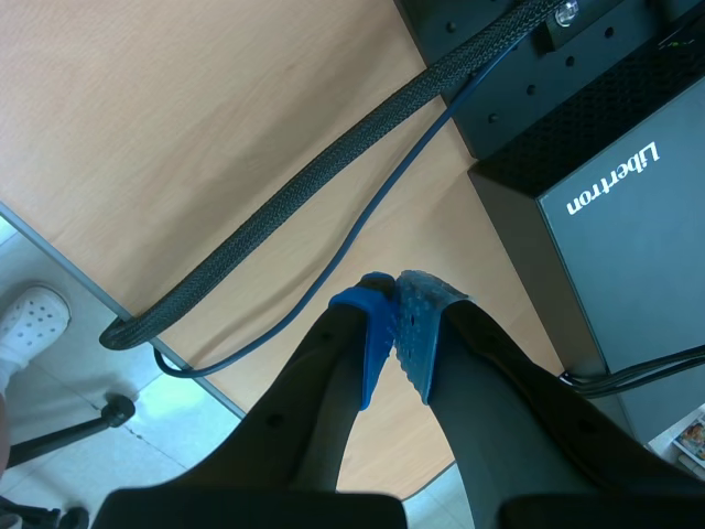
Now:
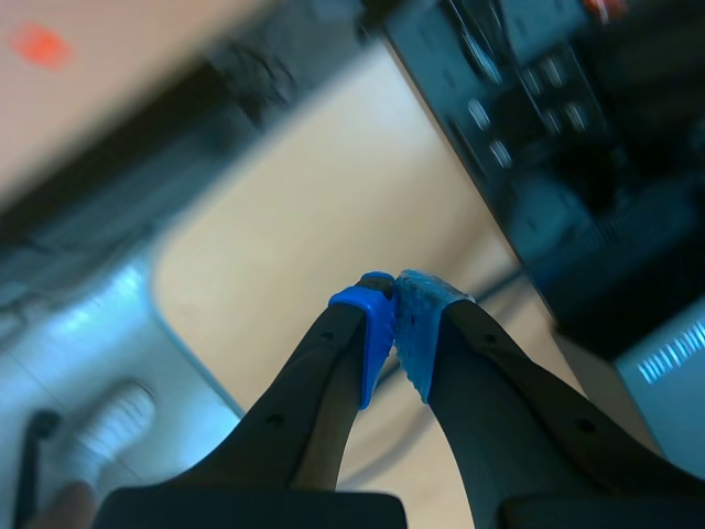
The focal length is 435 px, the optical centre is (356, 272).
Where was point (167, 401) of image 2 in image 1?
[83, 303]
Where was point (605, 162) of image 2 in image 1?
out of view
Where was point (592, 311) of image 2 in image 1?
[518, 146]
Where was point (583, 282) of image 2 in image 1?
[509, 110]
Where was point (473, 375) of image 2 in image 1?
on the gripper
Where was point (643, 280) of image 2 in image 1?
[580, 106]
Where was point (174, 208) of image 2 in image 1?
out of view
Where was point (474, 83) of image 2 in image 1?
out of view
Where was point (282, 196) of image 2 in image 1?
out of view
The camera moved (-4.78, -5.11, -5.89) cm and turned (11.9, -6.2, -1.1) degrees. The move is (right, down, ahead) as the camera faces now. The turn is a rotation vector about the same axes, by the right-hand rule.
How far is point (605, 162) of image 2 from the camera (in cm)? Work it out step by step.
Match in image 1: out of view, so can't triangulate
Depth by eye ≈ 31.8 cm
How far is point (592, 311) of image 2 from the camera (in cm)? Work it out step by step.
Match in image 1: (518, 146)
Lens distortion: small
With the camera's turn undone = (518, 146) rotated by (-11.9, 6.2, 1.1) degrees = (568, 240)
Parallax in y = 240 - 311 = -71 px
Pixels from centre = 240 - 272 = -32 px
Depth = (focal length × move down - pixels from centre × move ahead) / parallax = (435 × (-5.11) - (-32) × (-5.89)) / (-71) = (-2222.85 - 188.48) / (-71) = -2411.33 / (-71) = 34.0 cm
